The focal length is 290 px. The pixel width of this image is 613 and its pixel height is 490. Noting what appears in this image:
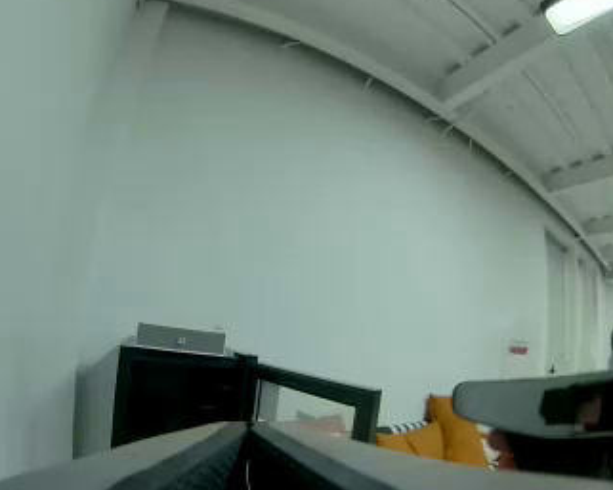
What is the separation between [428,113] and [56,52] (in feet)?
8.184

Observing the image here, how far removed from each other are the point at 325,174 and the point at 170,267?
95.5 centimetres

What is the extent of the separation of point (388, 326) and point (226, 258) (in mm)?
974

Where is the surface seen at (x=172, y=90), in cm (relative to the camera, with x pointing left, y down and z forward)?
(61.7, -77.9, 123.6)

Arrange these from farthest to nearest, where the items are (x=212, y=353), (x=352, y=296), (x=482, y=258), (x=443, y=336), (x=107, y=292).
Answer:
1. (x=482, y=258)
2. (x=443, y=336)
3. (x=352, y=296)
4. (x=107, y=292)
5. (x=212, y=353)

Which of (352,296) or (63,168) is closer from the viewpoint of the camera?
(63,168)

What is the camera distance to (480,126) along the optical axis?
2515 millimetres

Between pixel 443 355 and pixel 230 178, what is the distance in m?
1.694

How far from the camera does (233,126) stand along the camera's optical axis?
1.362m

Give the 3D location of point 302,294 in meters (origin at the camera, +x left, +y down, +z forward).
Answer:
(0.014, 0.232, 1.343)

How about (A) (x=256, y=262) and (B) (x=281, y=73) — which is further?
(B) (x=281, y=73)

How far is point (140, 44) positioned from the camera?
3.787 feet

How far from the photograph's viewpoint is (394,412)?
4.879 ft

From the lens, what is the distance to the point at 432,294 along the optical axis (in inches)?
71.95

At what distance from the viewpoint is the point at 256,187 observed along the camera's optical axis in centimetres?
134.6

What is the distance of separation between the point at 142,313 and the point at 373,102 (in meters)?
1.965

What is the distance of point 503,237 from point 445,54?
1.617 meters

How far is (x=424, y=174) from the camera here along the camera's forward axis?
6.793 ft

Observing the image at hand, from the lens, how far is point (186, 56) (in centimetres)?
132.1

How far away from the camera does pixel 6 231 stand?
49.3cm

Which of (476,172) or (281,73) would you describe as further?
(476,172)

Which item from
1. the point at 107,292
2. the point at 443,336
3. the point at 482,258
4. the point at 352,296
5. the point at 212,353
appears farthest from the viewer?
the point at 482,258

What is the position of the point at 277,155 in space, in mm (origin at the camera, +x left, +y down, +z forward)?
(136, -460, 1452)
